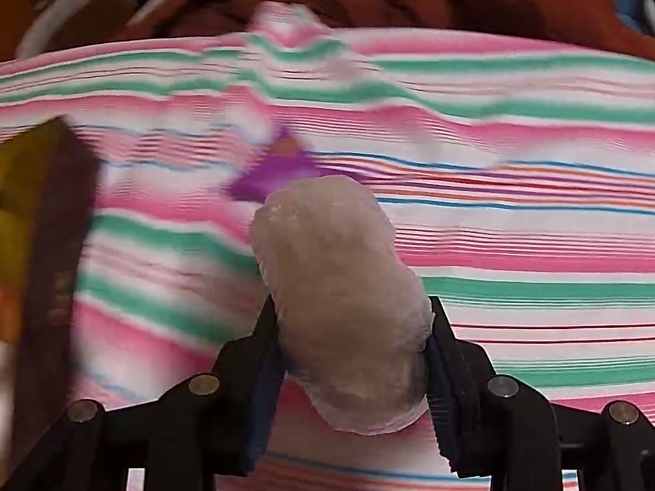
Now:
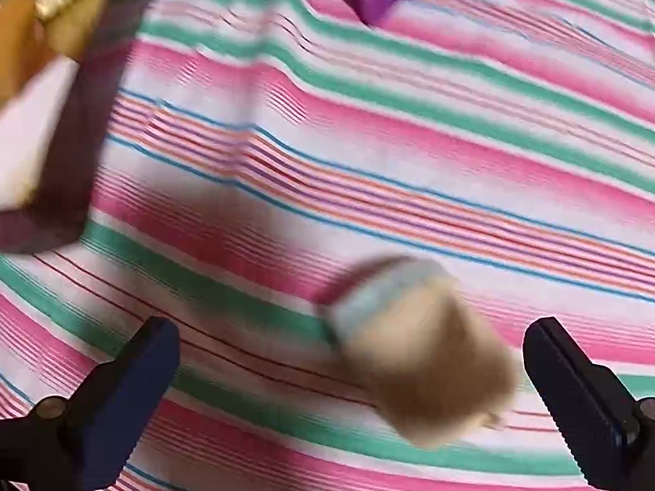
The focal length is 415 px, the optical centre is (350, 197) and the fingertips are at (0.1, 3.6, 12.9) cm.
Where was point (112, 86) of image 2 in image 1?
[61, 359]
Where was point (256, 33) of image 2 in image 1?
[178, 291]
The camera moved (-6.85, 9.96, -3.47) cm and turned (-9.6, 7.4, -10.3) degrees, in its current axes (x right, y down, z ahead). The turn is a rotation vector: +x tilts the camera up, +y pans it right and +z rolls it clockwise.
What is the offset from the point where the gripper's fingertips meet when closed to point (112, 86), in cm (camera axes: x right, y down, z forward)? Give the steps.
Match in image 1: (61, 359)
Lens distortion: too large to triangulate
Depth by eye ≈ 20.4 cm
Right of the camera ≈ -13.7 cm
Down from the camera ≈ -6.4 cm
From the fingertips = (right, down, depth) − fingertips = (-13.7, -6.4, 20.4) − (0.1, 3.6, 12.9) = (-13.8, -10.0, 7.5) cm
Would the fingertips close on that exact spot? no
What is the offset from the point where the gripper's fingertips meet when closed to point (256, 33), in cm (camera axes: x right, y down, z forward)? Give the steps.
Match in image 1: (178, 291)
Lens distortion: too large to triangulate
Depth by eye ≈ 23.5 cm
Right of the camera ≈ -5.8 cm
Down from the camera ≈ -10.0 cm
From the fingertips = (right, down, depth) − fingertips = (-5.8, -10.0, 23.5) − (0.1, 3.6, 12.9) = (-5.9, -13.6, 10.6) cm
Would the fingertips close on that exact spot? no
